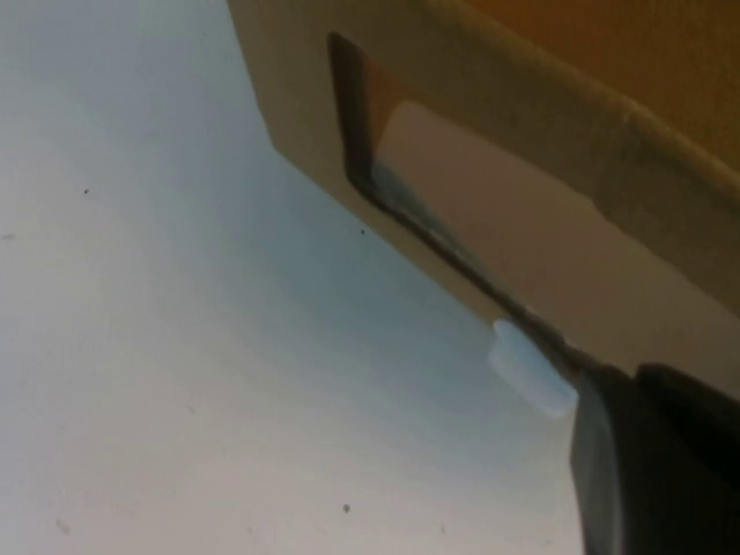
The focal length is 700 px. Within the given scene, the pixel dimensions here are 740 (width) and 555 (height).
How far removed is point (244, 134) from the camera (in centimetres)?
47.9

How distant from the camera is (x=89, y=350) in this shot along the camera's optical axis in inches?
14.93

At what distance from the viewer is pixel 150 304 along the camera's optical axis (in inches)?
15.72

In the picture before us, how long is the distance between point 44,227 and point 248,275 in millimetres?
127

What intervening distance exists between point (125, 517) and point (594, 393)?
285 mm

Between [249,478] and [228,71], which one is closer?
[249,478]

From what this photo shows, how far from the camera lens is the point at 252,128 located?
48.2 cm

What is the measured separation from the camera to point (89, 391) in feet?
1.202

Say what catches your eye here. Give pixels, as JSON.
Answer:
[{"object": "window", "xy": [463, 197]}]

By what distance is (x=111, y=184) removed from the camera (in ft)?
1.471

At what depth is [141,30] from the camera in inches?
21.01

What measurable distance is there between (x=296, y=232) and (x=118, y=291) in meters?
0.110

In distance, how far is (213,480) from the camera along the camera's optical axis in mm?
344

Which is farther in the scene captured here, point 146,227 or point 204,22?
point 204,22

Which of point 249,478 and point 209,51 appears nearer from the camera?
point 249,478

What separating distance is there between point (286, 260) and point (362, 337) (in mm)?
70

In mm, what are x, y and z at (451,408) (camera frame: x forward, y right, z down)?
(372, 48, 66)

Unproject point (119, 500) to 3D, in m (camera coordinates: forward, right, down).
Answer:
(0.336, -0.115, 0.103)
